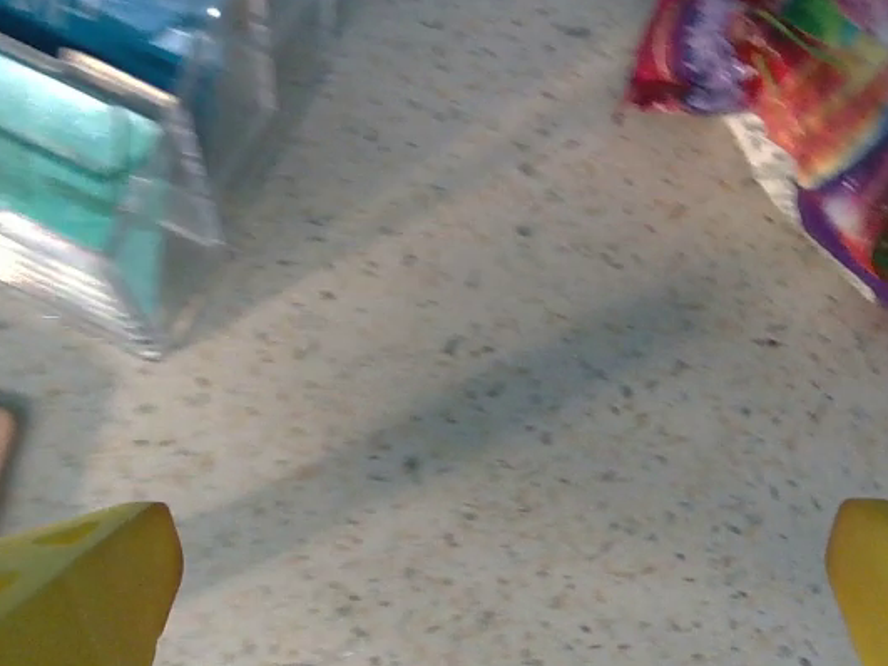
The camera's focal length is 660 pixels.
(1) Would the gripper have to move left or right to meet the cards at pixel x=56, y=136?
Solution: Confirmed: left.
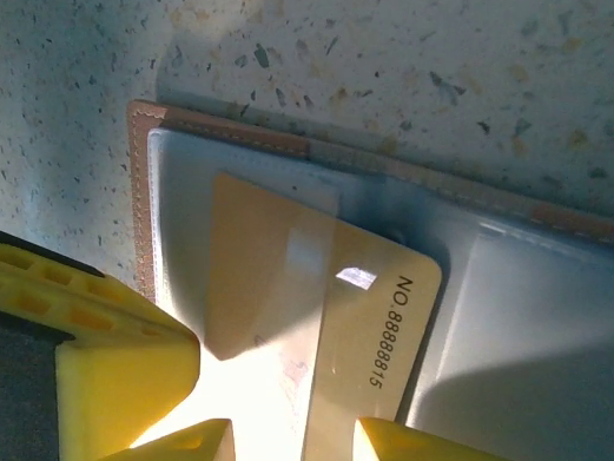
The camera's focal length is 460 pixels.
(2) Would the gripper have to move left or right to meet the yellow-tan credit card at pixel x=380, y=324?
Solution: Confirmed: right.
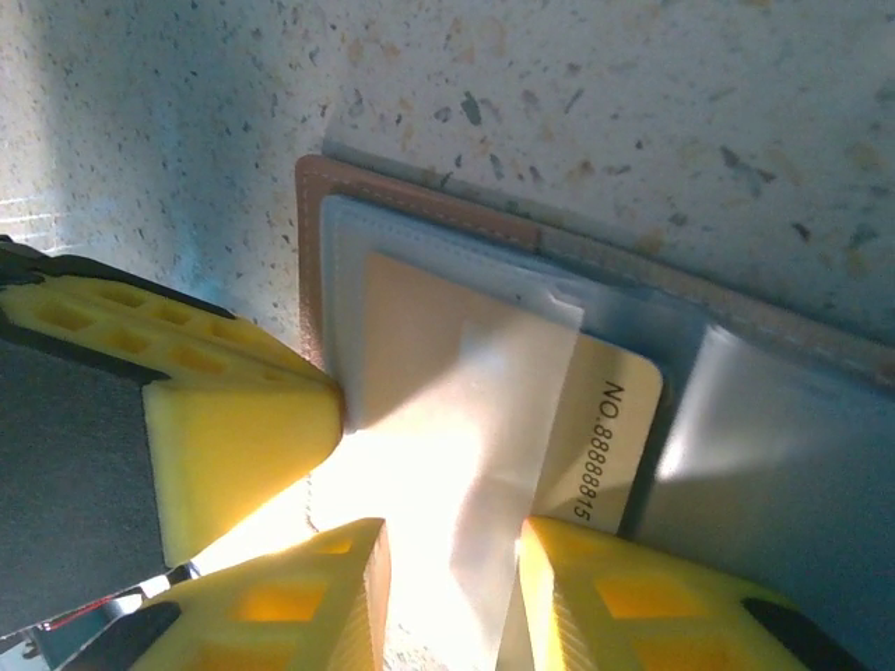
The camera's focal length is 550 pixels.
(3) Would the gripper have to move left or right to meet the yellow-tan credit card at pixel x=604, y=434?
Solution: Confirmed: right.
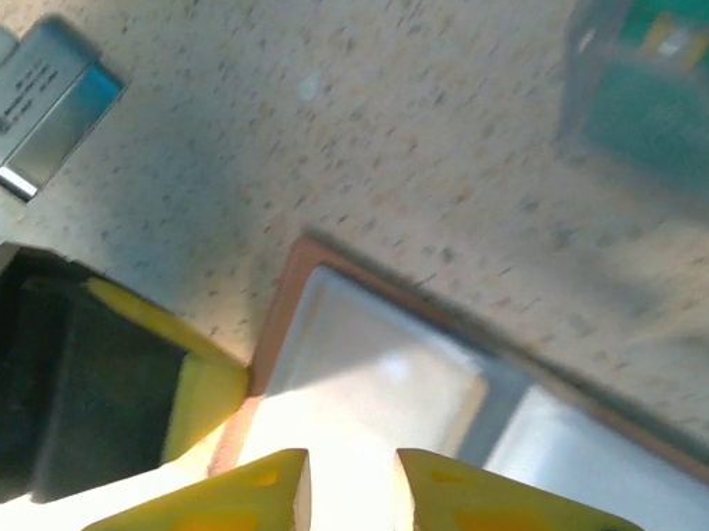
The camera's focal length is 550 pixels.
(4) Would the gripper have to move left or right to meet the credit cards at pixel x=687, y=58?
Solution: Confirmed: right.
